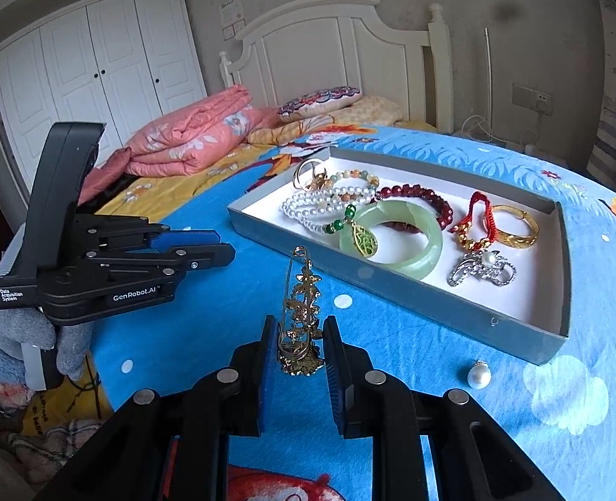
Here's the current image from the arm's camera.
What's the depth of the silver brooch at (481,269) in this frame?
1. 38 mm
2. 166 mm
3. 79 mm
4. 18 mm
2. 166 mm
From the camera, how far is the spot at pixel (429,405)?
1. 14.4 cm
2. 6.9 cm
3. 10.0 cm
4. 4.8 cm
2. 6.9 cm
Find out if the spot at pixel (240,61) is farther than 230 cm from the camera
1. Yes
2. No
2. No
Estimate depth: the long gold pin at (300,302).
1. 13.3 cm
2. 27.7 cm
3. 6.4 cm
1. 13.3 cm
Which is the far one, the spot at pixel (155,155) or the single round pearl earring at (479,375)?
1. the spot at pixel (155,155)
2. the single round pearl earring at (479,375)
1. the spot at pixel (155,155)
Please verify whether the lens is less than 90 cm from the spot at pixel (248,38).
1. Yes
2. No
2. No
